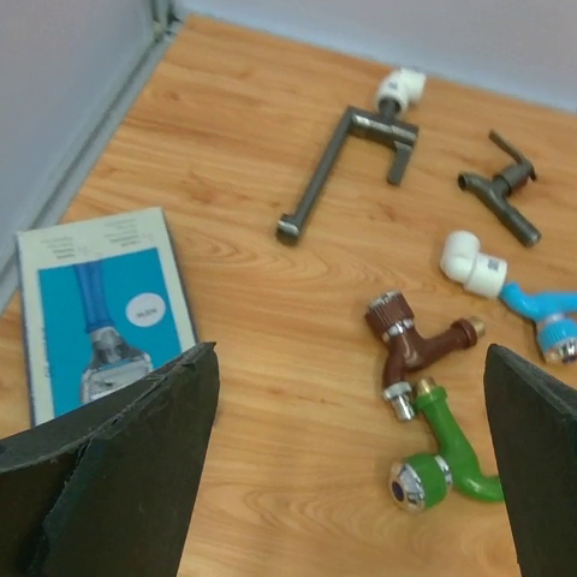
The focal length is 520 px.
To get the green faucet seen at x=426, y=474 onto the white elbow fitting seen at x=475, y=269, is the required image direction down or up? up
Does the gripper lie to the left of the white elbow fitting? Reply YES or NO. YES.
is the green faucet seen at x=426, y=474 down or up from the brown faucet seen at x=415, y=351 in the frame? down
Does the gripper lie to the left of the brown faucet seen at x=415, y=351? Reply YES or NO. YES.
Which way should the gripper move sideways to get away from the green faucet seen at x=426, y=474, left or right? left
